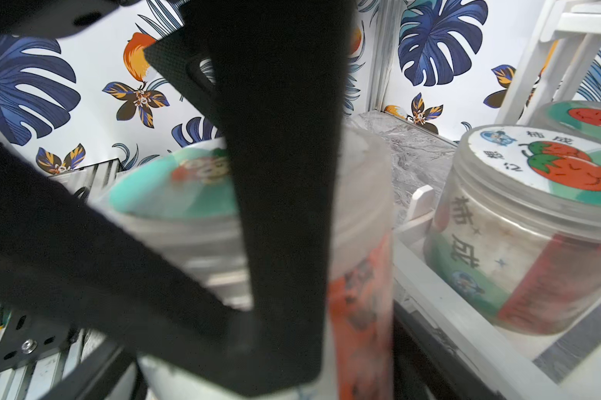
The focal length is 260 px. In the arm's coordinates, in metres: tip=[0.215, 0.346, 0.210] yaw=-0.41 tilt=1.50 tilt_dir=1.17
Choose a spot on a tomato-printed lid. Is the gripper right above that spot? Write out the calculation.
Tomato-printed lid: pixel (569, 167)
Going straight down, the gripper lands at: (278, 394)
Error right in the image ≈ 0.149 m
Error up in the image ≈ 0.057 m
Image right, in the arm's axes = (cos(yaw), sin(yaw)) = (cos(-0.41), sin(-0.41)) = (0.917, -0.399)
Image up, in the arm's axes = (-sin(yaw), cos(yaw)) = (0.399, 0.917)
Move = error right × image right + error up × image up = 0.149 × (0.917, -0.399) + 0.057 × (0.399, 0.917) = (0.159, -0.007) m
Target = tip + move = (0.215, 0.346) + (0.159, -0.007) = (0.374, 0.339) m
Length of the move = √(0.159² + (-0.007)²) = 0.159 m
Lined up (within 0.02 m)? 0.159 ≥ 0.02, so no
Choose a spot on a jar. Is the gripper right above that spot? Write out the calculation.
Jar: pixel (541, 228)
Going straight down, the gripper lands at: (278, 394)
Error right in the image ≈ 0.124 m
Error up in the image ≈ 0.035 m
Image right, in the arm's axes = (cos(yaw), sin(yaw)) = (cos(-0.41), sin(-0.41)) = (0.917, -0.399)
Image up, in the arm's axes = (-sin(yaw), cos(yaw)) = (0.399, 0.917)
Move = error right × image right + error up × image up = 0.124 × (0.917, -0.399) + 0.035 × (0.399, 0.917) = (0.128, -0.017) m
Target = tip + move = (0.215, 0.346) + (0.128, -0.017) = (0.343, 0.329) m
Length of the move = √(0.128² + (-0.017)²) = 0.129 m
Lined up (within 0.02 m)? 0.129 ≥ 0.02, so no
